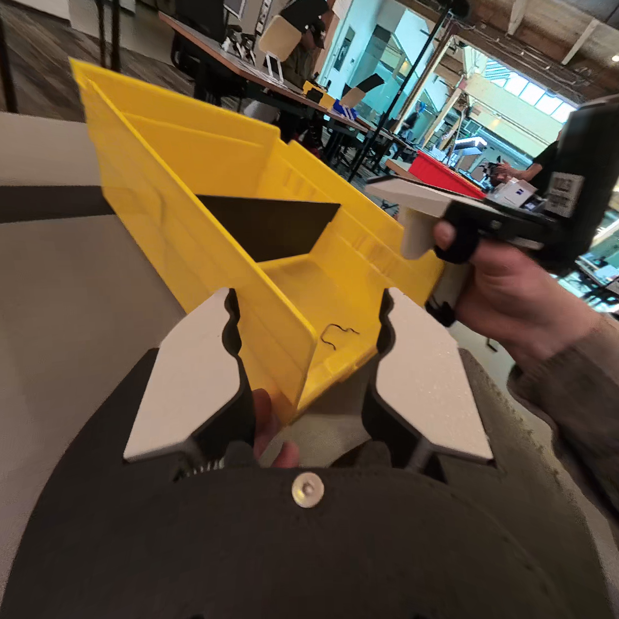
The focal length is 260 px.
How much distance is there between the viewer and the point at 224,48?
71.96 inches

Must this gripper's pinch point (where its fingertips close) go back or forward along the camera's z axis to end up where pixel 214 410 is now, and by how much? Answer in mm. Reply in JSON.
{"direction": "back", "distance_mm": 76}

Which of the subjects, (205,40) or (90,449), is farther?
(205,40)

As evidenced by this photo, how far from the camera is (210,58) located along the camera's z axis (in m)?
1.75

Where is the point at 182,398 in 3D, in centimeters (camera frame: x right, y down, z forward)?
(-3.4, 2.4, 7.1)

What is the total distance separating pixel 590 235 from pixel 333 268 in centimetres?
23.2

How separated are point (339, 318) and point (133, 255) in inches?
8.12

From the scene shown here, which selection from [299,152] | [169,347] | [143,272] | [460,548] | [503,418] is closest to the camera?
[460,548]

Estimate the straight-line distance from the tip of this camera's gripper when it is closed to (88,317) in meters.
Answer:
0.15

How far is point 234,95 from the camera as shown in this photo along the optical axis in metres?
2.15

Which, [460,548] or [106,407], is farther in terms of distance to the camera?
[106,407]

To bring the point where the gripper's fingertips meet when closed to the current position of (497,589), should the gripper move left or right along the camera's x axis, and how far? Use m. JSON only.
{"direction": "right", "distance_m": 0.027}

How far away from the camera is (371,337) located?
0.919 ft

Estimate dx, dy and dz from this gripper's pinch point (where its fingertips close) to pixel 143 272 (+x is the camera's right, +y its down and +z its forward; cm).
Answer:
(-14.0, -2.1, 7.6)

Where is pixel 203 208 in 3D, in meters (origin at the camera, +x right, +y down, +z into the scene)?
(-0.055, -0.053, 0.136)

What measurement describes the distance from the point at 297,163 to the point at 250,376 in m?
0.29

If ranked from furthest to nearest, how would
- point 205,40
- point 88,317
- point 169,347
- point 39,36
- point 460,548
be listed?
point 39,36 > point 205,40 > point 88,317 > point 169,347 > point 460,548

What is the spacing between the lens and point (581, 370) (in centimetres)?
21.0

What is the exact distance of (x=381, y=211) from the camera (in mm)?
290

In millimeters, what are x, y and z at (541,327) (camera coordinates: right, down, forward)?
(197, 15, 221)

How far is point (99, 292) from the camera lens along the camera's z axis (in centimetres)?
18.9

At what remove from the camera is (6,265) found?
0.17 metres

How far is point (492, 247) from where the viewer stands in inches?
8.02

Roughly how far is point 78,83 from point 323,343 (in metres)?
0.28

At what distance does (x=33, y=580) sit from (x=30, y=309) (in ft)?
0.59

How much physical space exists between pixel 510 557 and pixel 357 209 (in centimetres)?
30.5

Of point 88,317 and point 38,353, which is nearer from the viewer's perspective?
point 38,353
